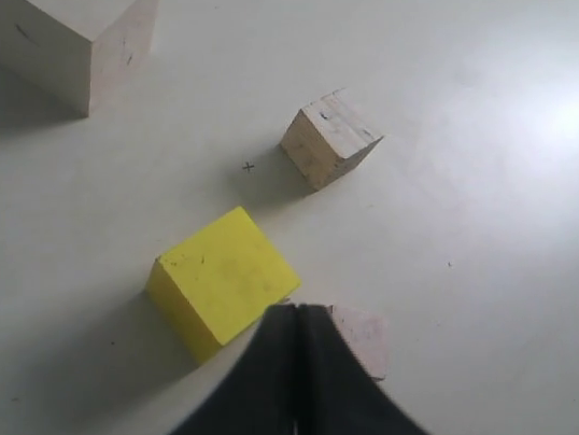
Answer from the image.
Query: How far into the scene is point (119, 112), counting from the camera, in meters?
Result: About 0.386 m from the camera.
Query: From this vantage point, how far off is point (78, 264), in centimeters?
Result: It's roughly 33.1 cm from the lens.
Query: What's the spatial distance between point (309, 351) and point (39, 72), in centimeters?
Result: Approximately 33.7 cm.
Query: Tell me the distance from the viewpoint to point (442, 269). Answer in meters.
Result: It's roughly 0.426 m from the lens.
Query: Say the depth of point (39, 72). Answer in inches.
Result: It's roughly 14.1 in from the lens.
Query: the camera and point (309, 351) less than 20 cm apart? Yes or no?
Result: Yes
